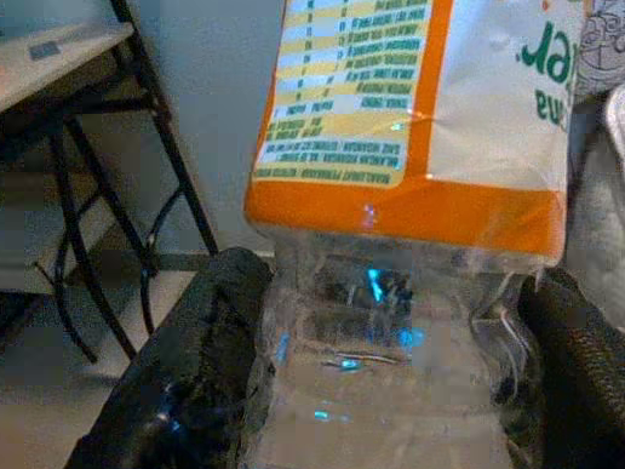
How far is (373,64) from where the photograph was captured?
0.215 feet

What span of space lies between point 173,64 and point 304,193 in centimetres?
94.6

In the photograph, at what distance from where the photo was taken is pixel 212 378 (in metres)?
0.07

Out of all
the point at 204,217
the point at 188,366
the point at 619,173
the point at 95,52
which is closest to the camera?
the point at 188,366

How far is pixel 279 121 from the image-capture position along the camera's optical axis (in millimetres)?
71

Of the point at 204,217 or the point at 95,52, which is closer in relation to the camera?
the point at 95,52

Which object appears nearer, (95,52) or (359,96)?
(359,96)

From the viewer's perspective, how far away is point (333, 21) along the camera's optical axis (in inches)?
2.75

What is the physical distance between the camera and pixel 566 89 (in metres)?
0.07

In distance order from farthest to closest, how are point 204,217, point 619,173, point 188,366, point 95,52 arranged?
point 204,217 → point 95,52 → point 619,173 → point 188,366

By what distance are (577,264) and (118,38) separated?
0.74 metres

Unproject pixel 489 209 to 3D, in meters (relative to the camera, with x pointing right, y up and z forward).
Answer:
(0.023, 0.003, 0.062)

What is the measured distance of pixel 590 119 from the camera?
0.55 meters

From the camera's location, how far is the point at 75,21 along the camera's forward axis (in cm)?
91.1

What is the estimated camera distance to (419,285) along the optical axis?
67 mm

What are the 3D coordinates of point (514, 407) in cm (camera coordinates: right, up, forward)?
(3.0, -2.6, 7.1)

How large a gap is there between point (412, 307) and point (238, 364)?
2.7 centimetres

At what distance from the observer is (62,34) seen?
854mm

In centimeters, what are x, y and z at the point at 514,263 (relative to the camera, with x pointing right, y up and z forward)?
(2.8, -0.4, 6.6)

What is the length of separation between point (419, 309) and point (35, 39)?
1000 millimetres

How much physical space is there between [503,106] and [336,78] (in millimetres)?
23

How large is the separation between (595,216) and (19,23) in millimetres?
1048

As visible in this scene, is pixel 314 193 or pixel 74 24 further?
pixel 74 24
